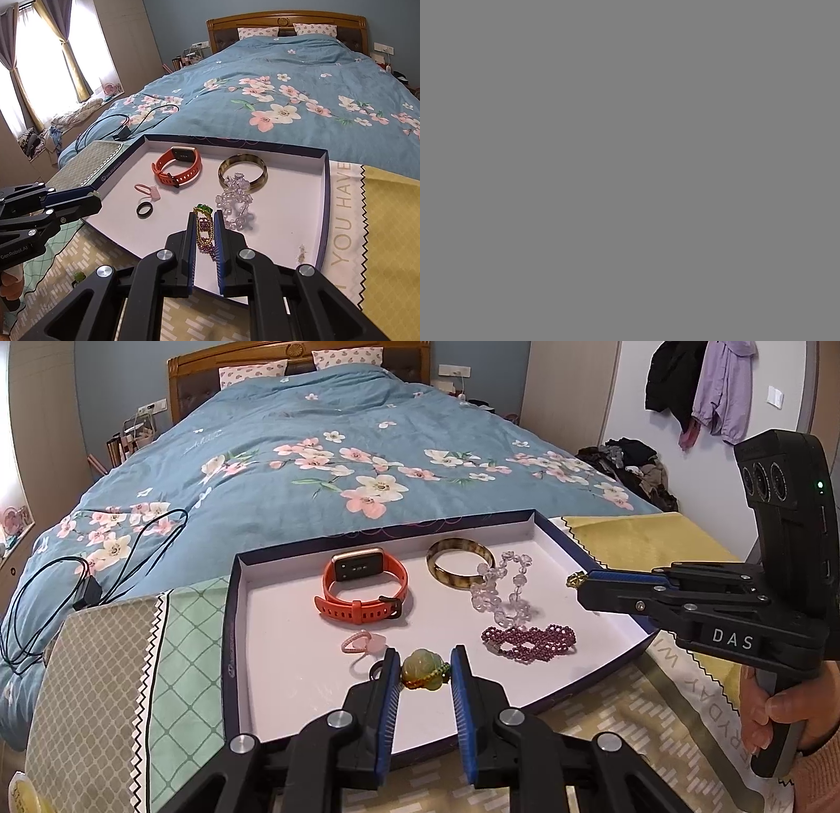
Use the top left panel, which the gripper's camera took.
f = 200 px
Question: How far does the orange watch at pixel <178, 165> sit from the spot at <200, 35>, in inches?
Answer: 97.4 inches.

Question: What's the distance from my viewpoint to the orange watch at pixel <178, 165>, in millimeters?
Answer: 292 millimeters.

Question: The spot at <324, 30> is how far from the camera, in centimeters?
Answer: 118.9 centimeters.

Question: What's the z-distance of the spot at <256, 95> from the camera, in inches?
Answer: 21.7 inches.

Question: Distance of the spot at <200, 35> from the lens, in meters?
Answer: 2.056 meters.

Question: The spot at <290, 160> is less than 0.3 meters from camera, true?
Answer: Yep.

